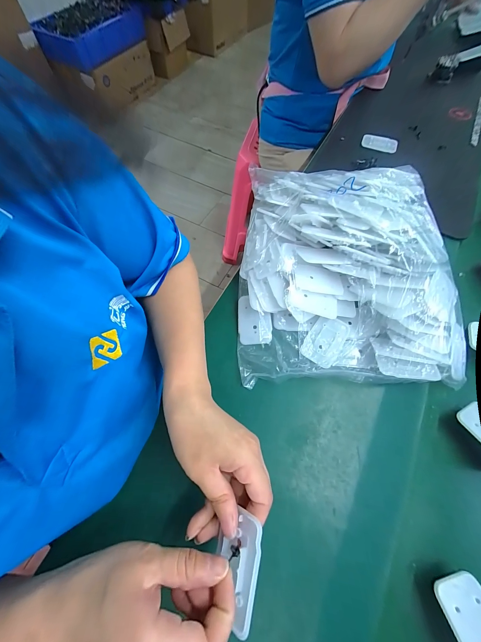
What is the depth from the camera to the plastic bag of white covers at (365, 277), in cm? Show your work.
Opposite edges: (237, 301), (459, 301)
True span parallel to the image plane: about 30.9 cm
Span in pixels = 459 - 237 = 222 px
Focal length: about 250 px
Distance = focal length * true span / span in pixels = 250 * 30.9 / 222 = 34.8 cm
